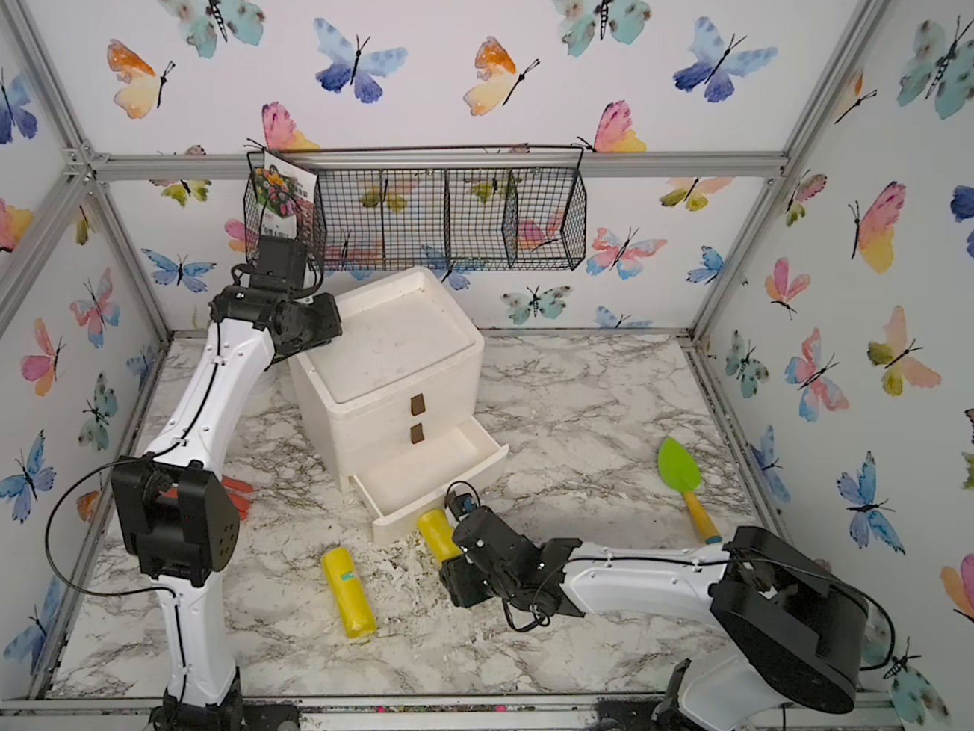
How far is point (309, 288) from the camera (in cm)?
74.4
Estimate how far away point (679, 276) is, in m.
1.165
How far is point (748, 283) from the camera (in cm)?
110.8
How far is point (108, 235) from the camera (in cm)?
103.2
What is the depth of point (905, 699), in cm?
75.5
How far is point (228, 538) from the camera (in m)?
0.561
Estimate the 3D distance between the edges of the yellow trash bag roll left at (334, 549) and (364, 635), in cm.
13.7
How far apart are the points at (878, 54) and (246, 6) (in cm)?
90.3
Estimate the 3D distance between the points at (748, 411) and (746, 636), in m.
0.813
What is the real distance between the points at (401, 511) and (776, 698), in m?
0.512
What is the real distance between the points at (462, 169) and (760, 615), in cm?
75.9
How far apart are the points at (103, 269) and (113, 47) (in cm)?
38.8
